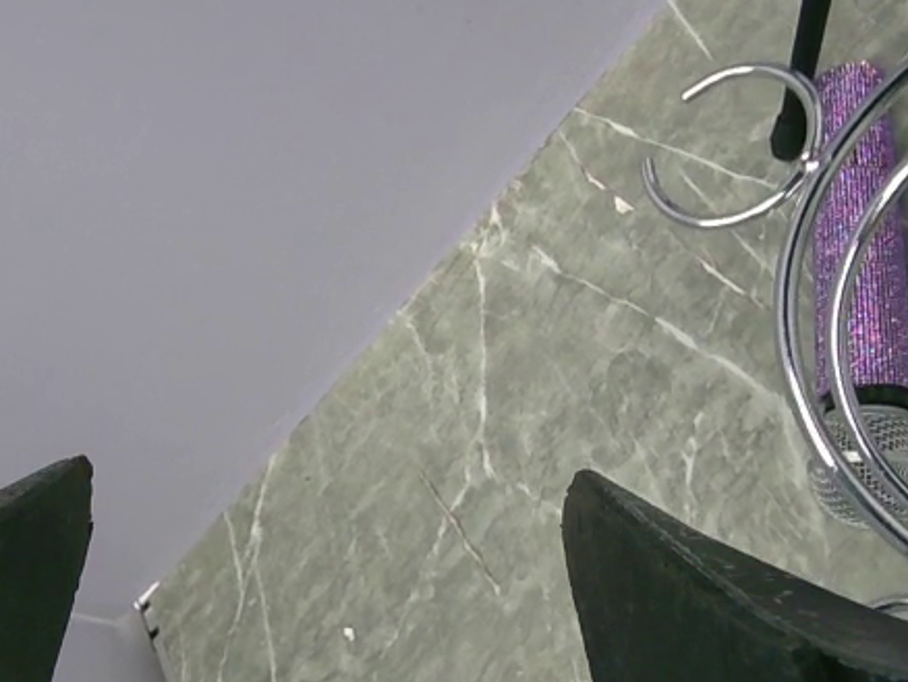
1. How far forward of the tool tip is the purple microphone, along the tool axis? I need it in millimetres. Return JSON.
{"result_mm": 164}
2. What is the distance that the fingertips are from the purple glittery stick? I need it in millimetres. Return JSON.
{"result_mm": 340}
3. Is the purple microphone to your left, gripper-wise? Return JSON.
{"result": false}
